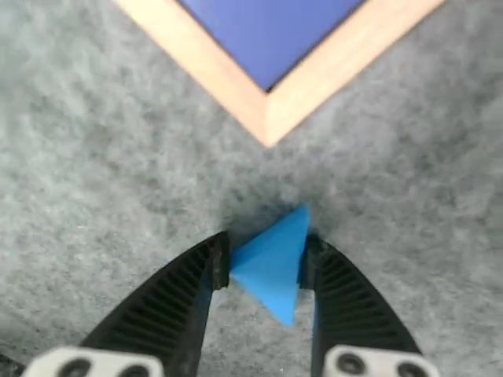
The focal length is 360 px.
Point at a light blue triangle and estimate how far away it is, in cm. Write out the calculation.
Pixel: (273, 261)
Opposite edges: (232, 255), (298, 265)
Size in pixels = sqrt((298 - 232)^2 + (265 - 255)^2) = 67 px
Physical size: about 2.3 cm
Distance = focal length * physical size / size in pixels = 360 * 2.3 / 67 = 12.4 cm
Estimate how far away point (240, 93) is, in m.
0.09
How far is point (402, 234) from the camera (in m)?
0.12
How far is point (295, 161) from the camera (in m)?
0.11
